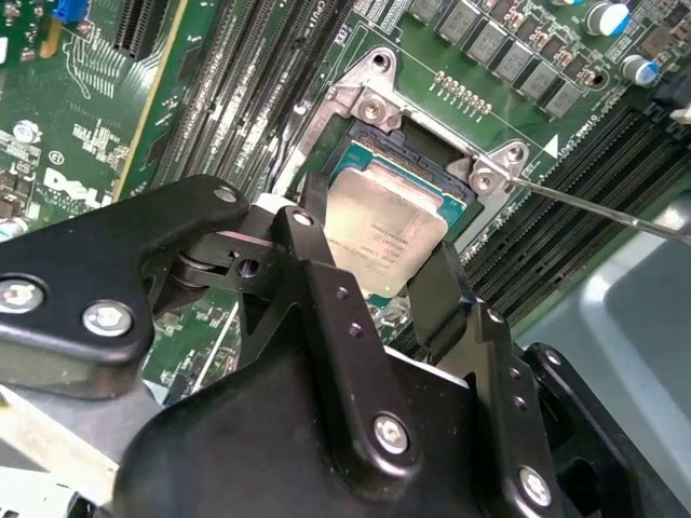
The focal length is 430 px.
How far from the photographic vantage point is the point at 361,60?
132 millimetres

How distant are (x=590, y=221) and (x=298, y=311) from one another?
0.128 m

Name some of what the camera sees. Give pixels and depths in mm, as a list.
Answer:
- cpu (389,241): 147 mm

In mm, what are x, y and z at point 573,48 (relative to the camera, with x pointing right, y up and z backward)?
(70, 64, -129)

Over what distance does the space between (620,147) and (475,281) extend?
0.230 feet

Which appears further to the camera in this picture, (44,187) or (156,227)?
(44,187)

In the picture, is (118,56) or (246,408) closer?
(246,408)

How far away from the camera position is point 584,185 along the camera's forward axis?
0.498 feet

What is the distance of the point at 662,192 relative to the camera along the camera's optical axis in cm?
15.4

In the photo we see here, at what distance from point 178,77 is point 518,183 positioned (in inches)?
4.37

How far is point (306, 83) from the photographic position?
136 mm

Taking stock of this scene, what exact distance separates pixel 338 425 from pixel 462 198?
0.109 metres

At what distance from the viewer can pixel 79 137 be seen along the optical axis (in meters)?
0.149

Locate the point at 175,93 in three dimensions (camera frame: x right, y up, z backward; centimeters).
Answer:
(-5.0, 4.8, -12.6)

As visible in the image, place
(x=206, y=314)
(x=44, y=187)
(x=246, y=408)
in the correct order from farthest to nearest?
(x=206, y=314) > (x=44, y=187) > (x=246, y=408)

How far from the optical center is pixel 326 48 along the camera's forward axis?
0.427 feet

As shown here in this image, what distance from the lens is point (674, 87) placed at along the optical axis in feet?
0.397

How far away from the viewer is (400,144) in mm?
145
